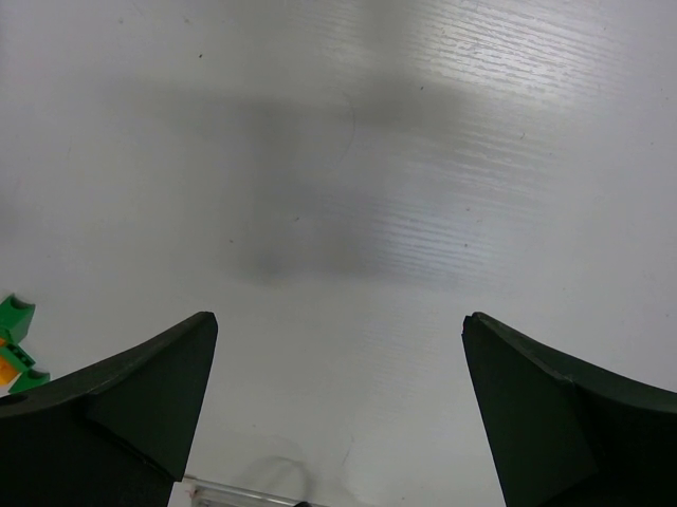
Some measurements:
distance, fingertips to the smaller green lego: 240 mm
